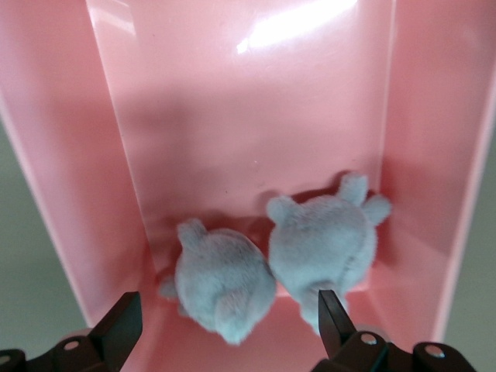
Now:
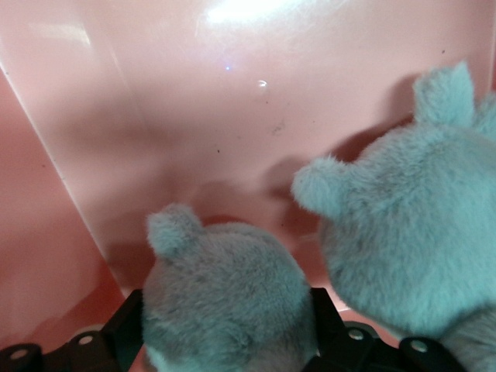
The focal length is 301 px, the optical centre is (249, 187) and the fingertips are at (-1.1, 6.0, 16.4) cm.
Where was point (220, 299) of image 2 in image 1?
[210, 266]
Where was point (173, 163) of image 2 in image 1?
[198, 192]
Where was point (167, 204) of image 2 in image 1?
[188, 218]
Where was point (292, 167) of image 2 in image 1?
[269, 196]
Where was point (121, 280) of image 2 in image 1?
[161, 261]
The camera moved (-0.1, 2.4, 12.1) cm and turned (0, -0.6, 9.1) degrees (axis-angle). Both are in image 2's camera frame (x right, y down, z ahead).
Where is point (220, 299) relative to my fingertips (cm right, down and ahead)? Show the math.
In image 1: (210, 266)
Lens distortion: small
Corrected for the turn = (210, 266) rotated by (0, 0.6, -9.1) degrees = (226, 271)
Shift in y = 271 - 299 = -28 px
Pixels from centre = 271 - 187 = 84 px
Depth = (focal length * move down - pixels from centre * move ahead) / shift = (301 * 2.4 - 84 * 12.1) / (-28) = (722.4 - 1016.4) / (-28) = -294 / (-28) = 10.5 cm
Right of the camera = (x - centre x) * depth / focal length = (220 - 249) * 10.5 / 301 = -1.0 cm
Down from the camera = (y - centre y) * depth / focal length = (299 - 187) * 10.5 / 301 = 3.9 cm
From the fingertips = (right, down, depth) - fingertips = (-1.0, 3.9, 10.5) - (-1.1, 6.0, 16.4) = (0.1, -2.1, -5.9) cm
Would closing now pinch that exact spot? no
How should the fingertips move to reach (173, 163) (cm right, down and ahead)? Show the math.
In image 1: (198, 192)
Lens distortion: small
Corrected for the turn = (198, 192) rotated by (0, 0.6, -9.1) degrees = (203, 200)
Shift in y = 200 - 163 = 37 px
Pixels from centre = 200 - 187 = 13 px
Depth = (focal length * move down - pixels from centre * move ahead) / shift = (301 * 2.4 - 13 * 12.1) / 37 = (722.4 - 157.3) / 37 = 565.1 / 37 = 15.3 cm
Right of the camera = (x - centre x) * depth / focal length = (173 - 249) * 15.3 / 301 = -3.9 cm
Down from the camera = (y - centre y) * depth / focal length = (163 - 187) * 15.3 / 301 = -1.2 cm
From the fingertips = (right, down, depth) - fingertips = (-3.9, -1.2, 15.3) - (-1.1, 6.0, 16.4) = (-2.8, -7.2, -1.1) cm
Would closing now pinch that exact spot? no
